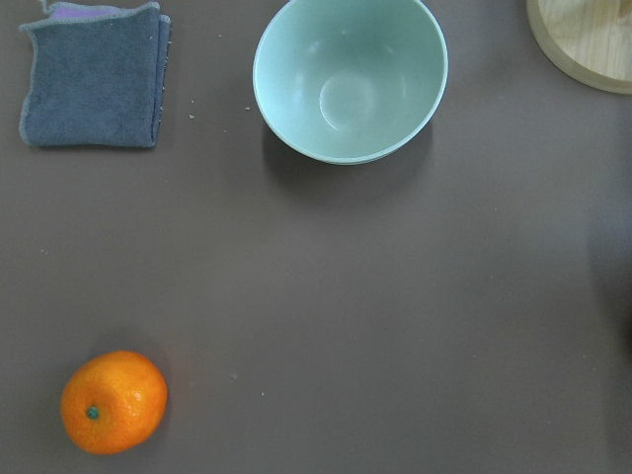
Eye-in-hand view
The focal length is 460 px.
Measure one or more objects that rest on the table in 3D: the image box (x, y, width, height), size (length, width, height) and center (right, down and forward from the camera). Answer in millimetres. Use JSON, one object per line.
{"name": "orange tangerine", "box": [60, 351, 108, 103], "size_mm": [66, 65, 55], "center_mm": [-144, 119, 343]}

